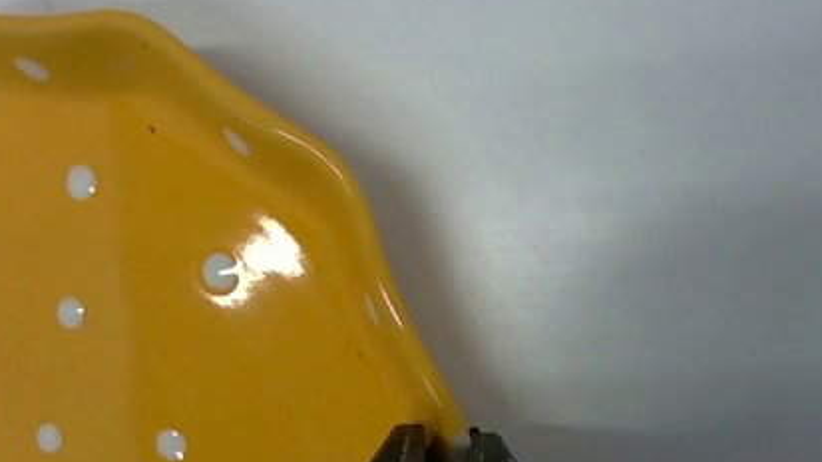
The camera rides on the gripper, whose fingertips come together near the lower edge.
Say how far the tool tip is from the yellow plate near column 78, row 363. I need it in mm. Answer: roughly 83mm
